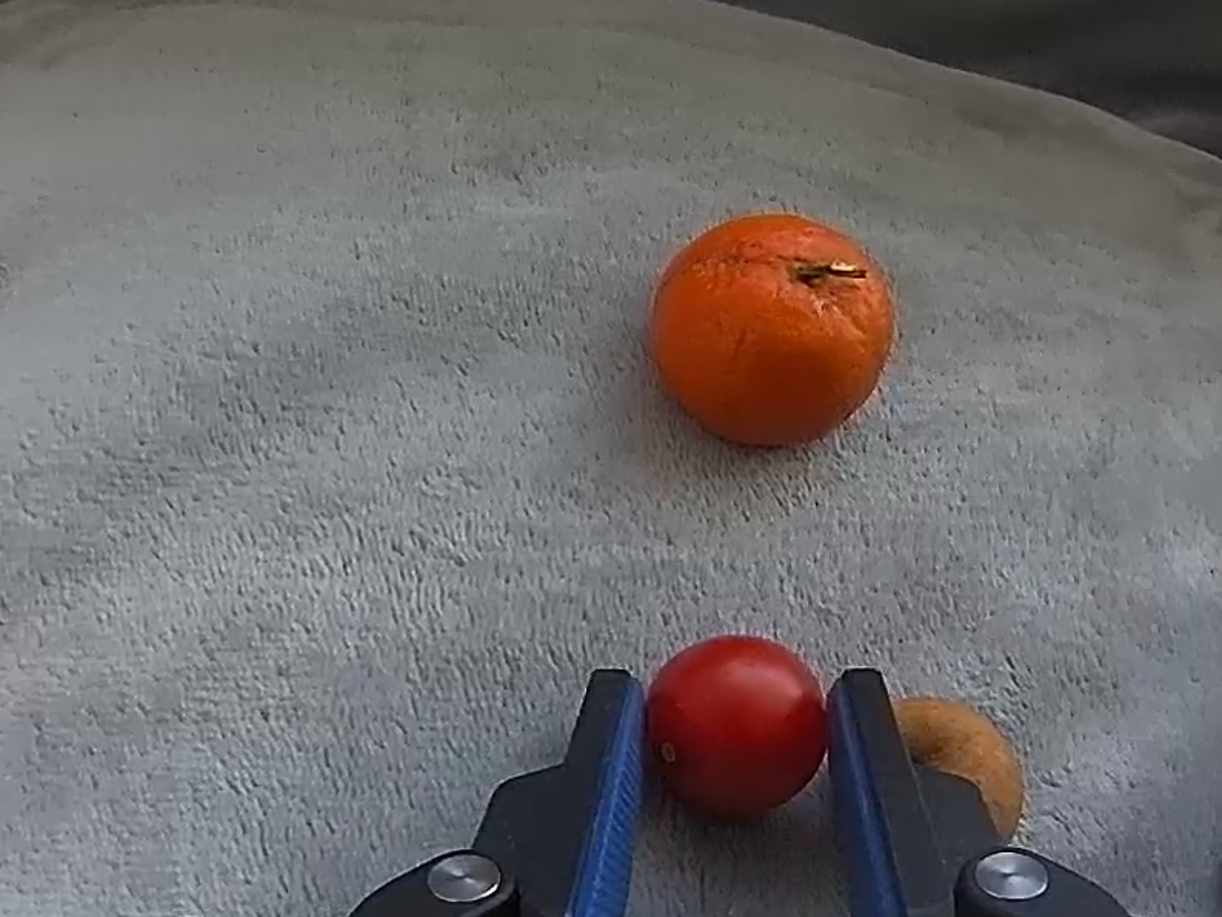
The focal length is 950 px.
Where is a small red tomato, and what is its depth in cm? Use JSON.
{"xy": [734, 706], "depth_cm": 11.8}
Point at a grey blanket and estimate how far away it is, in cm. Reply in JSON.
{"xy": [153, 456], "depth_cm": 12.7}
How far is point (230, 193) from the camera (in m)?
0.159
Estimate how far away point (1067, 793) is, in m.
0.142
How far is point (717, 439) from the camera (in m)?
0.162
